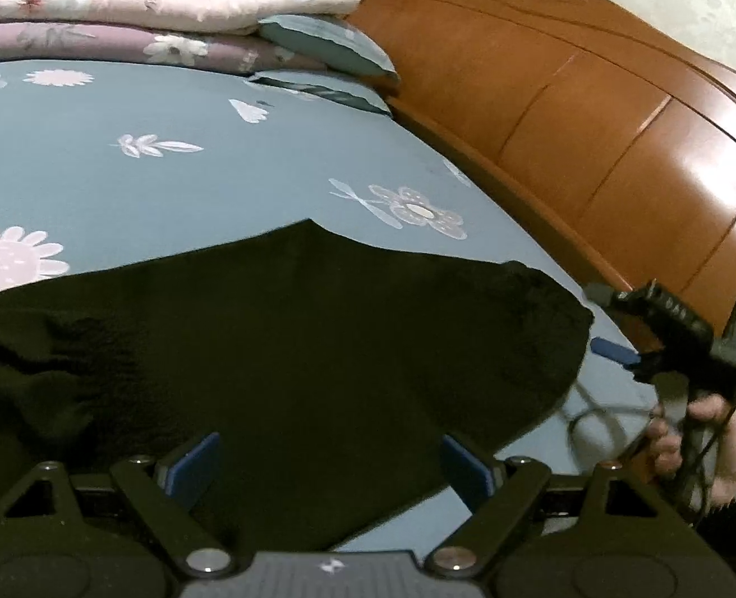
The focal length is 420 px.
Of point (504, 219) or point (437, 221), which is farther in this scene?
point (504, 219)

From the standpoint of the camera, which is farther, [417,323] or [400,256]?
[400,256]

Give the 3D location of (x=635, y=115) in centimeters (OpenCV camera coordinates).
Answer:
(55.4, -38.5, 66.0)

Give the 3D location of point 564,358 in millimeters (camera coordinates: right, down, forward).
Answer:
(218, 61, 420)

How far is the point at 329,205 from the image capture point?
0.52m

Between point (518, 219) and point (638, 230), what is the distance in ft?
0.90

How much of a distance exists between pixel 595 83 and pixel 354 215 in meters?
0.68

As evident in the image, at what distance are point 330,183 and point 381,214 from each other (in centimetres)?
8.7

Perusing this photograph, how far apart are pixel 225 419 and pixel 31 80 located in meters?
0.78

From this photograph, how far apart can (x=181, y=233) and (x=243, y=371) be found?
0.17 meters

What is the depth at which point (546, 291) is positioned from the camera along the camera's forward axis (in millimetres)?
486

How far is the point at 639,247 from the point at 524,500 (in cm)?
74.0

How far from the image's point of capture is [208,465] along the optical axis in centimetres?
12.0

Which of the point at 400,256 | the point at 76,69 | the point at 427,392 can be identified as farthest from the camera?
the point at 76,69

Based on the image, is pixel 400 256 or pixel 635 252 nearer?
pixel 400 256

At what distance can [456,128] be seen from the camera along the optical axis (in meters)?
1.00

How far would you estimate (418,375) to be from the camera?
1.068 feet

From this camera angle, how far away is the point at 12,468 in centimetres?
13.0

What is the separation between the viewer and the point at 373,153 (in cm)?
79.0

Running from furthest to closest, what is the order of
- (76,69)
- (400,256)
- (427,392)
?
1. (76,69)
2. (400,256)
3. (427,392)

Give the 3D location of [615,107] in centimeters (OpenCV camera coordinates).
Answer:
(52.6, -41.2, 69.4)

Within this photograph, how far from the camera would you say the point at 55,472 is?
71 mm

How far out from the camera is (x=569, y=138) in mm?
763
